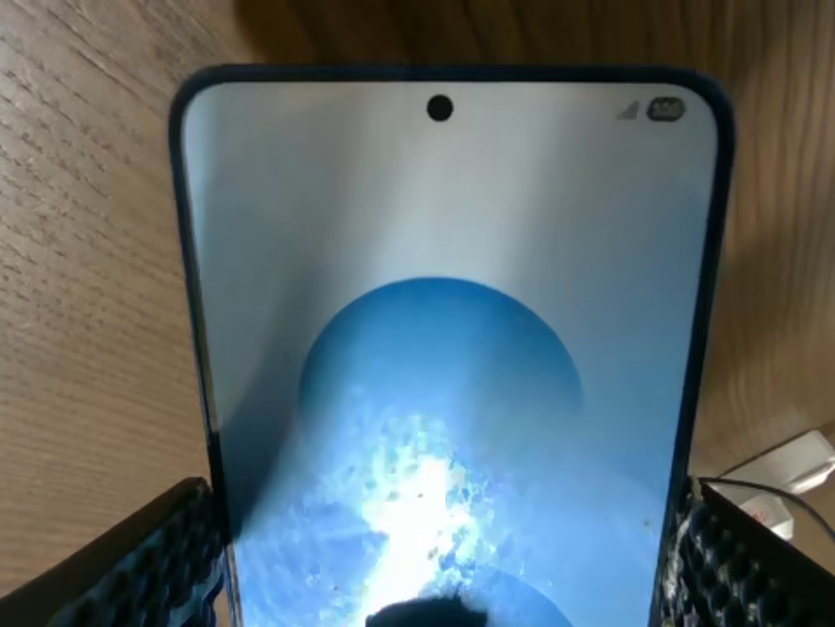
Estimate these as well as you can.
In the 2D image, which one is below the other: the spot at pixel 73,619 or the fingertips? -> the spot at pixel 73,619
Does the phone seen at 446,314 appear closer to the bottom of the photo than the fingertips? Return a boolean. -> false
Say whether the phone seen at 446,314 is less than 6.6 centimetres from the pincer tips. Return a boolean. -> true
